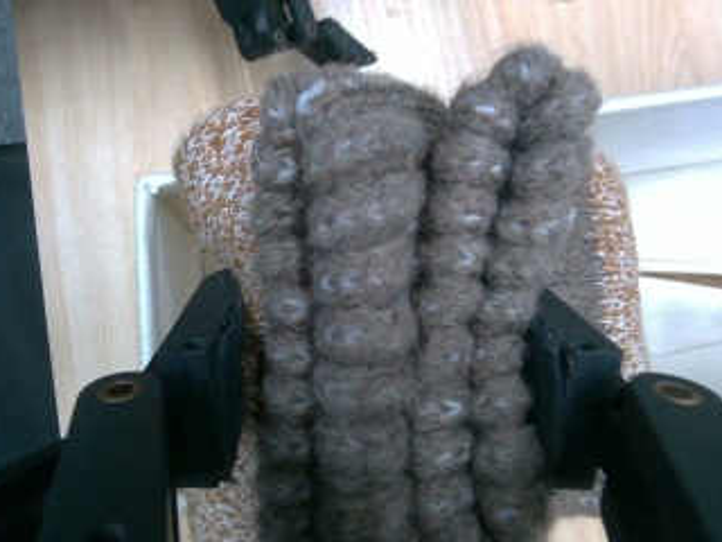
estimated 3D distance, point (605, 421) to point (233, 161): 0.077 m
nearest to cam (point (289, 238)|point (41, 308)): point (289, 238)
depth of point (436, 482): 0.080 m
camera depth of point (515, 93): 0.078 m
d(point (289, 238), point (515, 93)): 0.042 m
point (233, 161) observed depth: 0.094 m
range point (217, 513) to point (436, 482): 0.045 m
